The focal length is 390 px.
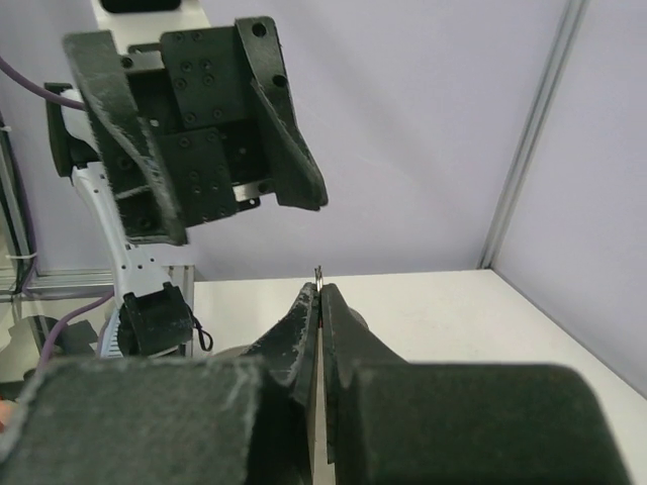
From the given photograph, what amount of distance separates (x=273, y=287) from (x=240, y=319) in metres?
0.121

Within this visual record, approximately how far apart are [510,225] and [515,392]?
3.356ft

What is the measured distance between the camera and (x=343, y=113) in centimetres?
75.4

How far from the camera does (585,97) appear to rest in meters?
0.754

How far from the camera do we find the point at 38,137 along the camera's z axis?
0.631m

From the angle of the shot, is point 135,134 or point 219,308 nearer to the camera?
point 135,134

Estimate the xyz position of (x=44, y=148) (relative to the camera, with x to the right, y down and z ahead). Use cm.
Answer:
(-46.1, -16.0, 64.0)

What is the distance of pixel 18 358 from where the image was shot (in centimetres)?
66.4

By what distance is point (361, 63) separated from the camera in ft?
2.353

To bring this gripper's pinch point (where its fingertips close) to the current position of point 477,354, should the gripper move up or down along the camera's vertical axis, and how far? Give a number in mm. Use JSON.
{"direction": "down", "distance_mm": 173}

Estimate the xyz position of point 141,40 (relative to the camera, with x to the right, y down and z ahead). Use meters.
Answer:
(-0.096, -0.106, 0.203)

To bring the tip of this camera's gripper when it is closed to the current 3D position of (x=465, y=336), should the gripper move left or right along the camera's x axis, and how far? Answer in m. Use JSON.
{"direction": "right", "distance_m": 0.260}

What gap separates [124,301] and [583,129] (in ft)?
2.791

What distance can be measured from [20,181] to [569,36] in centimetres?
105.2

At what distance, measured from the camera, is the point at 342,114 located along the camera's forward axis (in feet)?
2.476

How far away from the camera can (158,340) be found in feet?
1.519

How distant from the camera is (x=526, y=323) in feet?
2.576

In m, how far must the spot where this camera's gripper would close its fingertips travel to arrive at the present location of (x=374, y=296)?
0.670

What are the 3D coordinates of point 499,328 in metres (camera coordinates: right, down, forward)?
(0.339, 0.162, 0.759)

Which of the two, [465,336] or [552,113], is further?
[552,113]

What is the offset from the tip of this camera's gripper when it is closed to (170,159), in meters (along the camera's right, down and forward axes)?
(-0.079, -0.062, 0.054)

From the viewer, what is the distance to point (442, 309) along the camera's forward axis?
79.2 centimetres

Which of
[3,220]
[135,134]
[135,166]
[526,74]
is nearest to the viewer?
[135,134]

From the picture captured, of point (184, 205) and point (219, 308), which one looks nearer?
point (184, 205)

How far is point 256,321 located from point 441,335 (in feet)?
1.099

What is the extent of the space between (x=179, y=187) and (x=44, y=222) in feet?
2.120

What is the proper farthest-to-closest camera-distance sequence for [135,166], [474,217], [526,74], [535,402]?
[474,217] → [526,74] → [135,166] → [535,402]
